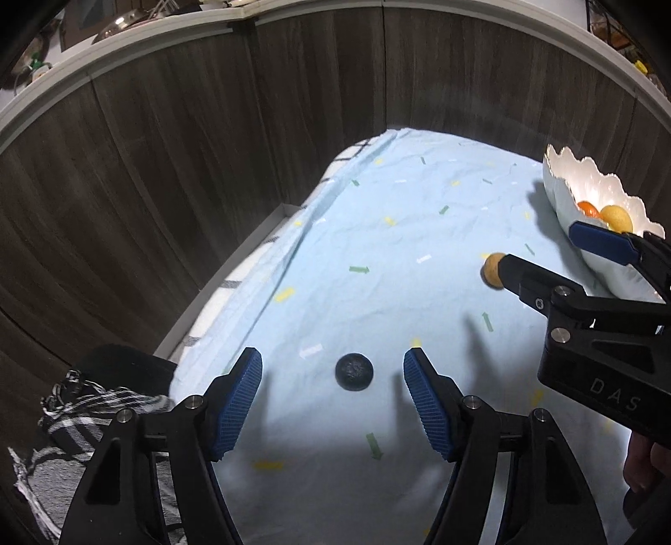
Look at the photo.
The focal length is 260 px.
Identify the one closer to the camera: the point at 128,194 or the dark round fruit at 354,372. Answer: dark round fruit at 354,372
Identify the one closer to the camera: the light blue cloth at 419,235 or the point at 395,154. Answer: light blue cloth at 419,235
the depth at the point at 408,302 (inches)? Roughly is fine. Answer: 7
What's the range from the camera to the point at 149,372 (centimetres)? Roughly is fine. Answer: 14
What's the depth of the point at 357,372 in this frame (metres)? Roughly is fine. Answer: 0.14
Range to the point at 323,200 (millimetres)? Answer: 231
